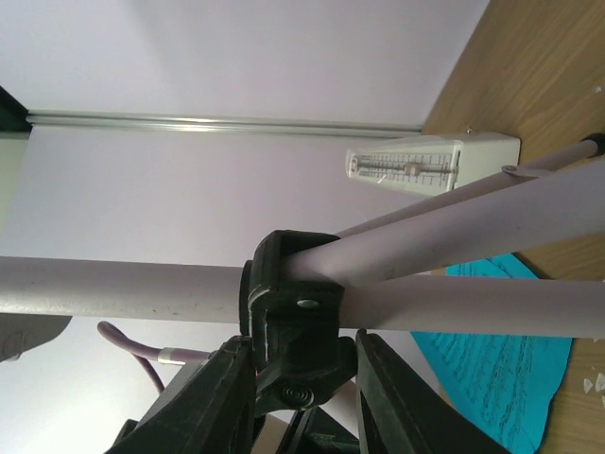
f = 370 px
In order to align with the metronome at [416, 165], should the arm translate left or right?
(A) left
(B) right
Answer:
(B) right
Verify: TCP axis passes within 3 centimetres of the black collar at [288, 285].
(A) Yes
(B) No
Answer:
(A) Yes
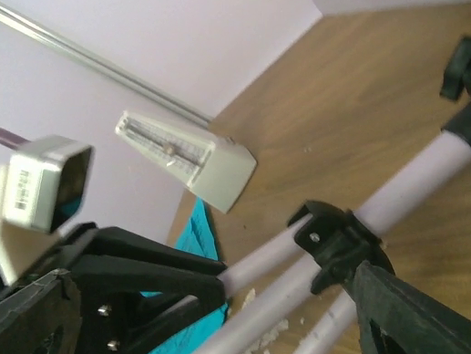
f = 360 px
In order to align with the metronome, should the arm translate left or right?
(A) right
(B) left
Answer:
(B) left
